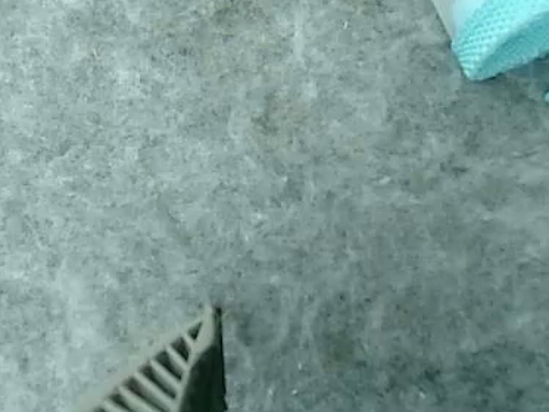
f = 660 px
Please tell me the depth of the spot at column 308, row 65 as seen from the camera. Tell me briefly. Roughly 168 mm from the viewpoint.
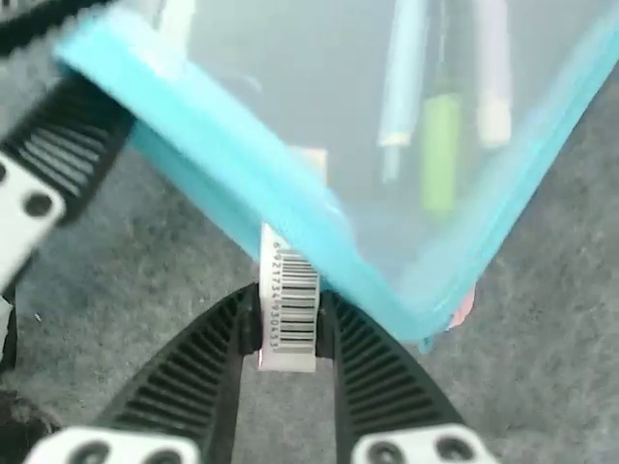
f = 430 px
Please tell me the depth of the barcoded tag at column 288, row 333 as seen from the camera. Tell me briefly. Roughly 127 mm from the viewpoint.
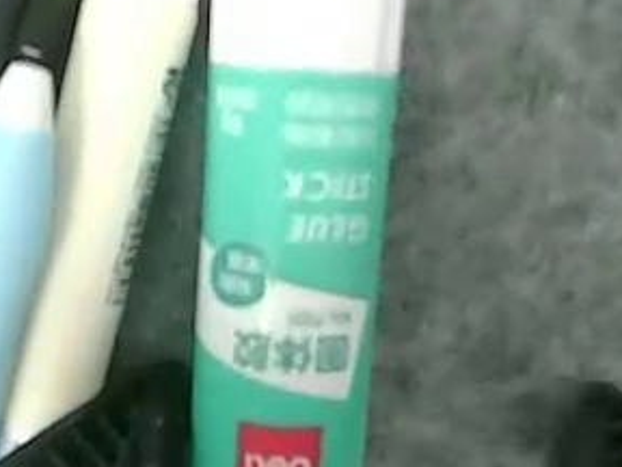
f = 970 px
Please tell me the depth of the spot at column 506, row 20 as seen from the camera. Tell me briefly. Roughly 120 mm from the viewpoint.
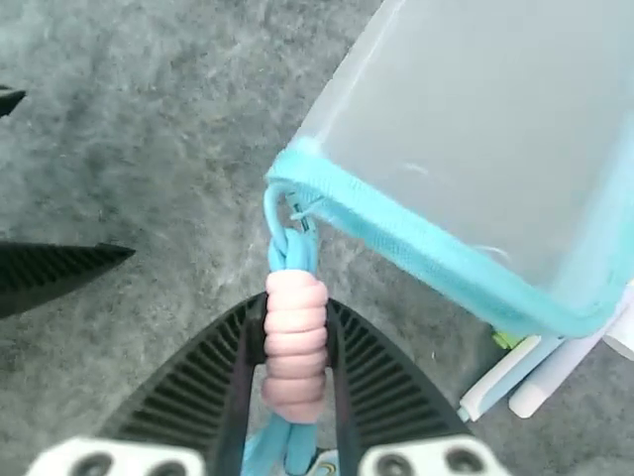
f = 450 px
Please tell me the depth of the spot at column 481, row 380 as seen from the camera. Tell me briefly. Roughly 206 mm from the viewpoint.
